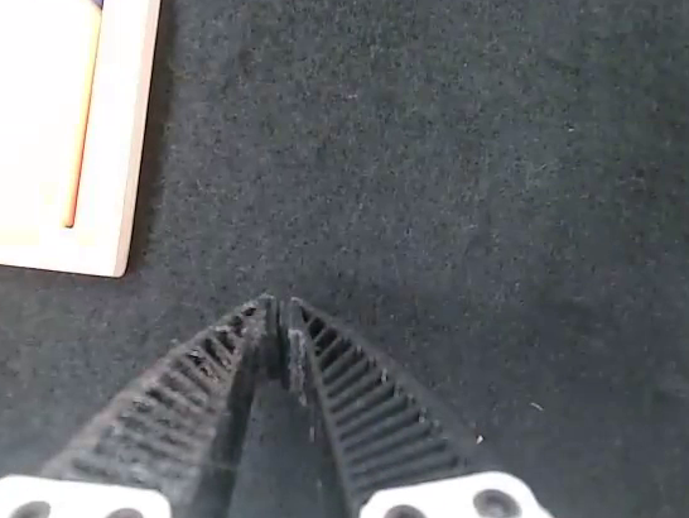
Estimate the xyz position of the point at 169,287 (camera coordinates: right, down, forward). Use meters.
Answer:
(-0.044, 0.007, 0.143)

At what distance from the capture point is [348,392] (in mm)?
104

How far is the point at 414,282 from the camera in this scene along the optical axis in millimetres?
148

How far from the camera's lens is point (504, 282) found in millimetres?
150

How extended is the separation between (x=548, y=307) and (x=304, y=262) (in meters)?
0.064

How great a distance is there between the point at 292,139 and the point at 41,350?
8.2 cm

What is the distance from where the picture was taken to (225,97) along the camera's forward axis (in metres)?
0.140

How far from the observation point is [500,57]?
15.0cm

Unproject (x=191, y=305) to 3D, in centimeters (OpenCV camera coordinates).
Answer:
(-3.9, 1.2, 14.3)

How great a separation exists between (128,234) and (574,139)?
0.117 metres

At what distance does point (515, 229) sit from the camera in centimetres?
15.0

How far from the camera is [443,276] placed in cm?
14.9

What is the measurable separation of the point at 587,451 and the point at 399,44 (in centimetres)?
11.4

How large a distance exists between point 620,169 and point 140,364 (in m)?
0.132

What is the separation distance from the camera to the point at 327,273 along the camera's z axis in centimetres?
14.5

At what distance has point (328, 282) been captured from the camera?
0.145 meters

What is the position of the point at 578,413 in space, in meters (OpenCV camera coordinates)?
(0.059, 0.039, 0.151)

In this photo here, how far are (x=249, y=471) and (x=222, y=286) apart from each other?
0.155ft
